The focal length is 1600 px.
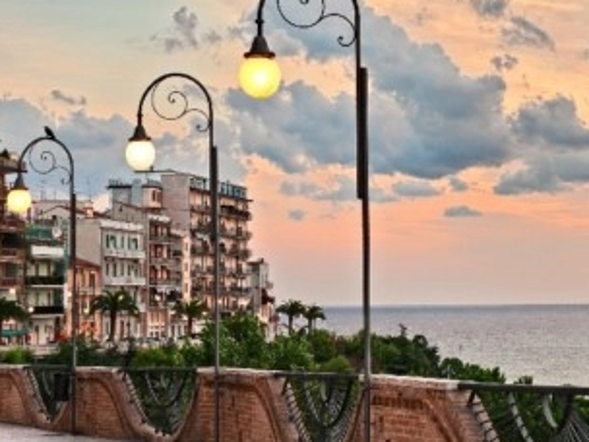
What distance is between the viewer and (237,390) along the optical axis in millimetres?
22627

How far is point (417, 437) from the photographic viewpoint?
1570 centimetres

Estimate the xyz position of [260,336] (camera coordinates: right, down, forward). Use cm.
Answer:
(-128, 450, 6320)

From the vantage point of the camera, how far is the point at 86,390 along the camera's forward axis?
3026 centimetres

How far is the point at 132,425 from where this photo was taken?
27627mm

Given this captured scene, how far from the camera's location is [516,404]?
13482 millimetres

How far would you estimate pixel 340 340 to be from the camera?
78.6 meters

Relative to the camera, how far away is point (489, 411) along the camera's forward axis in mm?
14336

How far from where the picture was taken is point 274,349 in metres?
57.3

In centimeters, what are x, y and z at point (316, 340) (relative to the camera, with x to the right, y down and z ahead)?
(102, 530, 7171)

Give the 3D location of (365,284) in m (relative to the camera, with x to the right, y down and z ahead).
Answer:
(0.80, 0.71, 18.16)

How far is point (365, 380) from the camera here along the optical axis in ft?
55.9
